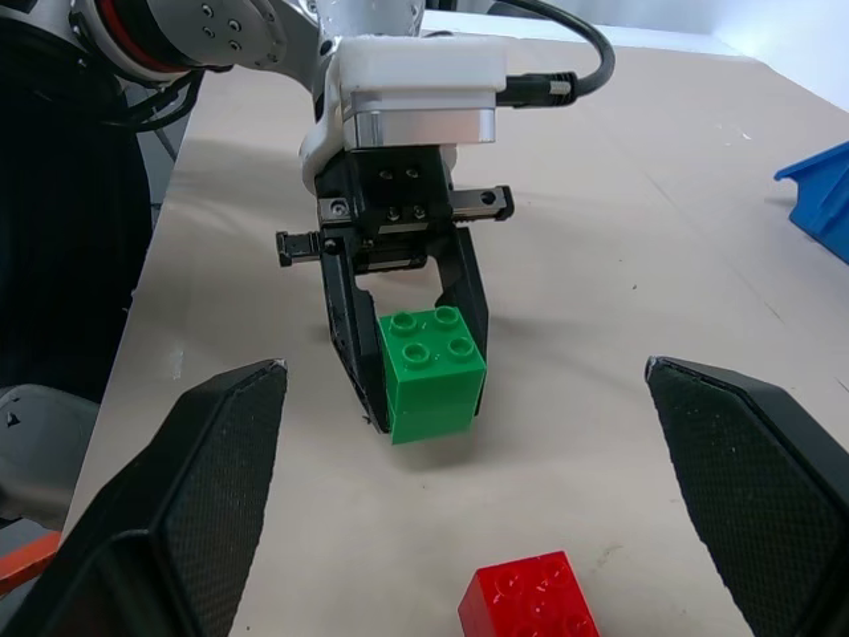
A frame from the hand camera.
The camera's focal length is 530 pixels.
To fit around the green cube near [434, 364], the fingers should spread 0.033 metres.
